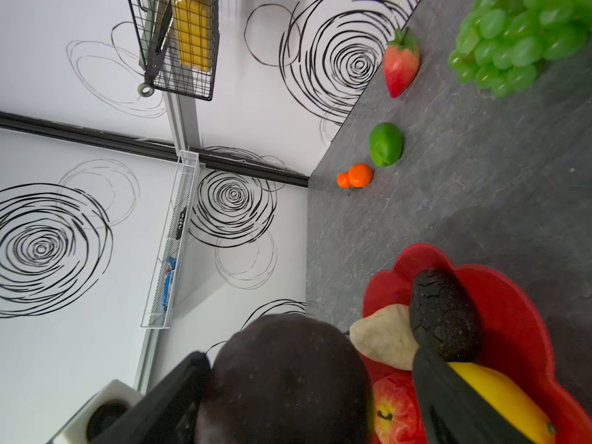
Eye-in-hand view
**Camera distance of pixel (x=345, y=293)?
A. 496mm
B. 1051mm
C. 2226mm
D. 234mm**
A

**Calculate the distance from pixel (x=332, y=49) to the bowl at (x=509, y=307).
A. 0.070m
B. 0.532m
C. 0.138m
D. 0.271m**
B

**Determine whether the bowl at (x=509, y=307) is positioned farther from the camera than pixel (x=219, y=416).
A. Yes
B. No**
A

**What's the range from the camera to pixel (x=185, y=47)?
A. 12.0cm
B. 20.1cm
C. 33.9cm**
C

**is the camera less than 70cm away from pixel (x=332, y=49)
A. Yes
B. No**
A

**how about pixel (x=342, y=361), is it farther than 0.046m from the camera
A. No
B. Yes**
B

